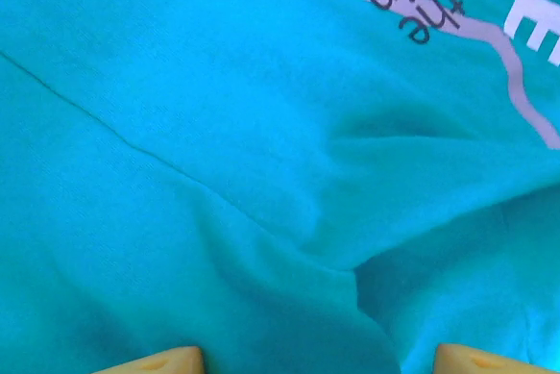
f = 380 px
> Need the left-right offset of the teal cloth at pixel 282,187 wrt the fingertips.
Left 1.1 cm.
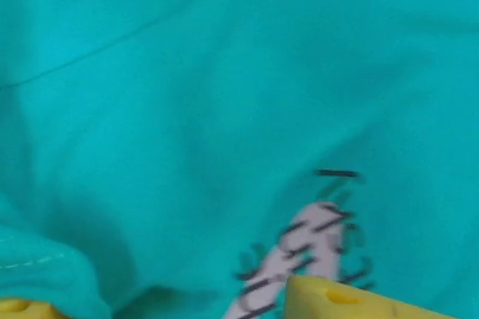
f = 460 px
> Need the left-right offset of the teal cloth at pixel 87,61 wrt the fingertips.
Left 2.7 cm.
